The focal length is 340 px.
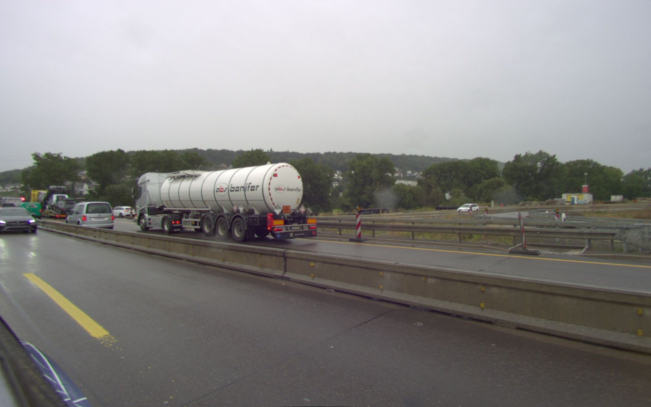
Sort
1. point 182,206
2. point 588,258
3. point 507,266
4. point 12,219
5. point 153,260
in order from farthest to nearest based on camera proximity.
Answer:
point 12,219, point 182,206, point 507,266, point 153,260, point 588,258

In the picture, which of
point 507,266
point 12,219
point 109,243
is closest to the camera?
point 507,266

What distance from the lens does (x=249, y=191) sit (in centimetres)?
1426

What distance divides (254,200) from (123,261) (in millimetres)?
5769

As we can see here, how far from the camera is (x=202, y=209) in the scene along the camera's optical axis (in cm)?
1759

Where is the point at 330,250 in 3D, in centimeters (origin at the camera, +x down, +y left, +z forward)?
(160, -35, 1161)

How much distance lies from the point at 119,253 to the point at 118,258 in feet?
4.36

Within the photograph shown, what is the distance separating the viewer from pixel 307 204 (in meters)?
14.2

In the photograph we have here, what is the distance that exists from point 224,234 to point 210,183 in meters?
2.91

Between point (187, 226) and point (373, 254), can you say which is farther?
point (187, 226)

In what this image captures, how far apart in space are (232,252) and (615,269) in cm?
859

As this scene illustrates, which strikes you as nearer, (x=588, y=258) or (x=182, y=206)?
(x=588, y=258)

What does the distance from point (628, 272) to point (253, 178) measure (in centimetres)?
1200

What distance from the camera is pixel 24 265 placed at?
8.91 m

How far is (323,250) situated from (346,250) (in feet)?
2.52

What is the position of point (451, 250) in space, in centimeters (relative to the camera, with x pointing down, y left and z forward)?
(154, -430, 1113)

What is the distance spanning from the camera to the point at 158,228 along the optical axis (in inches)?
786

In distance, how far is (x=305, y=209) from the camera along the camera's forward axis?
13.4 metres

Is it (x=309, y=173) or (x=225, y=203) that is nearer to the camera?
(x=309, y=173)

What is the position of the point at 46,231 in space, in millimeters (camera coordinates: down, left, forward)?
(1854, 17768, 21972)

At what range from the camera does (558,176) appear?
65.0ft

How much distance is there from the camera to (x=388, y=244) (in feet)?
45.4

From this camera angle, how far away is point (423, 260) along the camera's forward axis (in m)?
9.13
